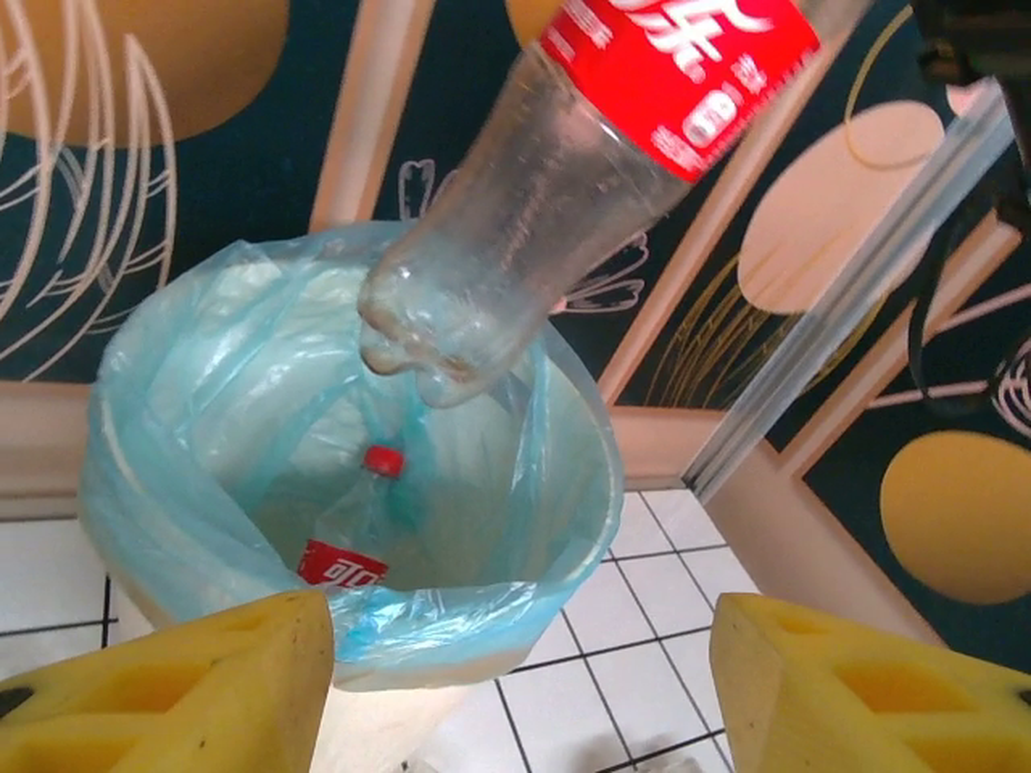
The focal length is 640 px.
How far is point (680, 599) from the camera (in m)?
0.730
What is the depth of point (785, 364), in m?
0.826
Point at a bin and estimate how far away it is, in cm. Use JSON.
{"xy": [237, 409], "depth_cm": 39.6}
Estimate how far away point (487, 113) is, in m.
0.466
